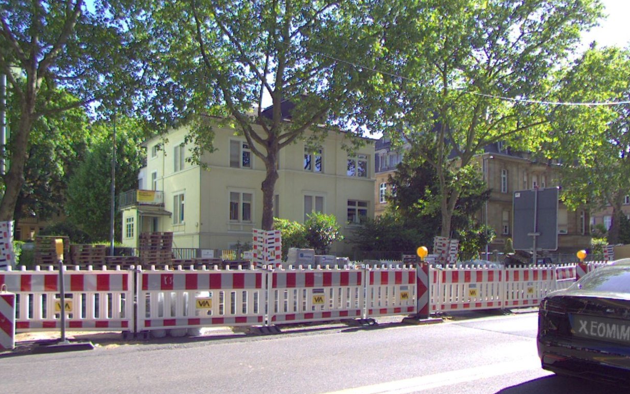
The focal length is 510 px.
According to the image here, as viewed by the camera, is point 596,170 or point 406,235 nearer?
point 406,235

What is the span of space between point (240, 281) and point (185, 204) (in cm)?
2681

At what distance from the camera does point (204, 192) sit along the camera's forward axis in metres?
32.9

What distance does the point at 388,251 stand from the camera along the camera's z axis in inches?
1391

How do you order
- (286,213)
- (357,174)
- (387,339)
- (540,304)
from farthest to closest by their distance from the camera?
(357,174), (286,213), (387,339), (540,304)

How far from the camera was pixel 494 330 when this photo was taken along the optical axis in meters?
9.18

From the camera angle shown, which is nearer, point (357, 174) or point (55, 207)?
point (357, 174)

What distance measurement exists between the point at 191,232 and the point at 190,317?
25992 mm

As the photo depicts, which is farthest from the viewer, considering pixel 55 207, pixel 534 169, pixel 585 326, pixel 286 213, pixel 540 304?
pixel 55 207

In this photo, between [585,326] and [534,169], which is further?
[534,169]

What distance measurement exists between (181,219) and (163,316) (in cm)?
2739

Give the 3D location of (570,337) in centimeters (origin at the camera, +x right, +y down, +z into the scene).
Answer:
(235, 126, 498)

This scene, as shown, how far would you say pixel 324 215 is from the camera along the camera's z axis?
103ft

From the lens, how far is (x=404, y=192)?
127 feet

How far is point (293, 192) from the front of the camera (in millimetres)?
35664

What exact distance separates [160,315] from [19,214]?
247ft

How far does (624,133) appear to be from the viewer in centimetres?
4281

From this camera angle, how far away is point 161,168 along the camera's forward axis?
37645mm

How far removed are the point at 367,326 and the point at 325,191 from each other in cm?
2838

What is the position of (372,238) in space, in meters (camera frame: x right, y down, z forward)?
(3.81, 2.77, 35.12)

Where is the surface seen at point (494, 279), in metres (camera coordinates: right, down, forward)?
(4.16, 1.88, 12.44)

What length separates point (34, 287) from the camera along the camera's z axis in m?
7.25

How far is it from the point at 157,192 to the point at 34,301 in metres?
21.2
